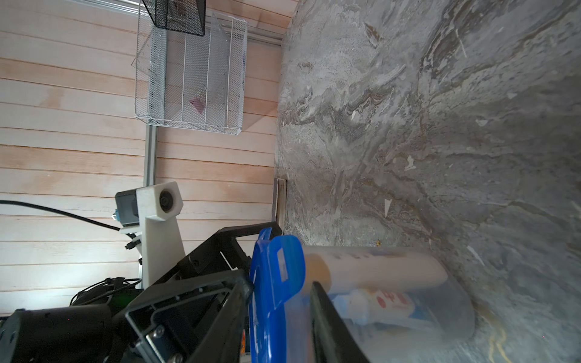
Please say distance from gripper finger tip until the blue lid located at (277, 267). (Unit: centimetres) 1.5
